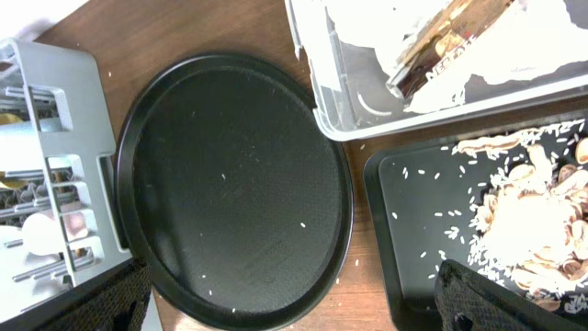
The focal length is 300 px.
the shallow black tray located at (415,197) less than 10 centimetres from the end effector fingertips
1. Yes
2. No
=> 2
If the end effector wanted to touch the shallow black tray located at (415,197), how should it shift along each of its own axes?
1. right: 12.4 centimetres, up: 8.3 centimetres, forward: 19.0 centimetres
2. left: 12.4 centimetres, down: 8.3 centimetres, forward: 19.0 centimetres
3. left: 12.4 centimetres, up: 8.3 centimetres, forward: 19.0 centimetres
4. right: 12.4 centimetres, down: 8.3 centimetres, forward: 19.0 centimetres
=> 4
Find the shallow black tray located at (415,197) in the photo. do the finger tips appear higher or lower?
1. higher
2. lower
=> 2
